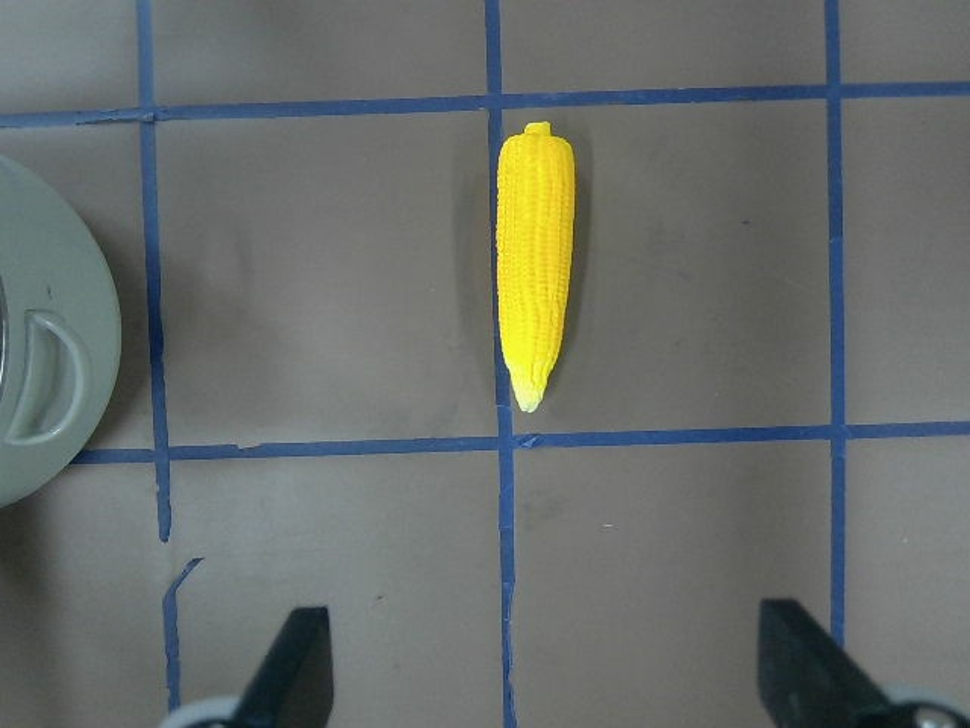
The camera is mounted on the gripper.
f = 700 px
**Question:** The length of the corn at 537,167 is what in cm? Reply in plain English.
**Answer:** 19 centimeters end to end.

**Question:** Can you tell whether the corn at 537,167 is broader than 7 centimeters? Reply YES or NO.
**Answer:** NO.

